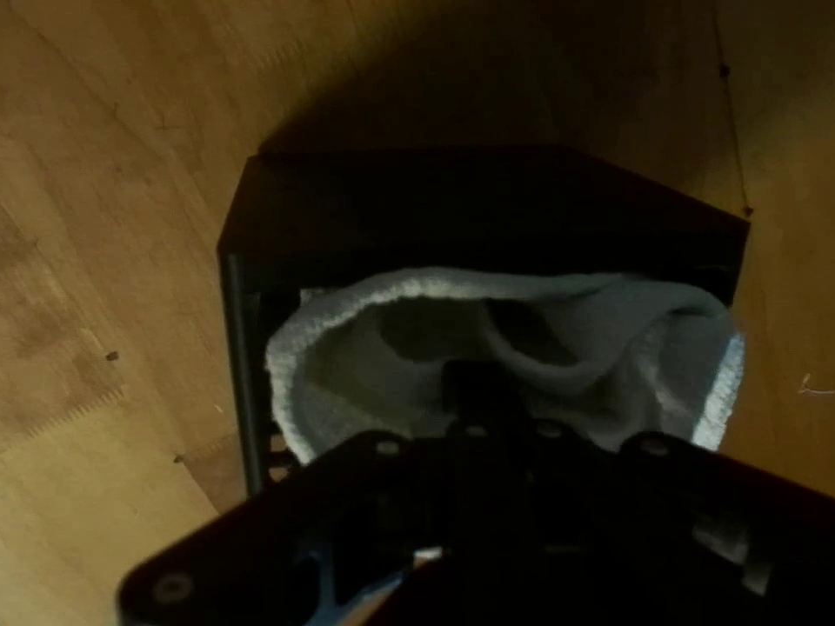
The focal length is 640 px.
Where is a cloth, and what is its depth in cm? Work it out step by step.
Position in the image: (618, 346)
Endpoints: (266, 368), (742, 353)
Apparent size = sqrt((742 - 266)**2 + (368 - 353)**2) = 476 px
True size ~ 11.0 cm
Distance from the camera = focal length * true size / apparent size = 640 * 11.0 / 476 = 14.8 cm
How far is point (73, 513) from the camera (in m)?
0.337
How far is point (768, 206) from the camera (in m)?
0.305
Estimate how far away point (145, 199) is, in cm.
27.6
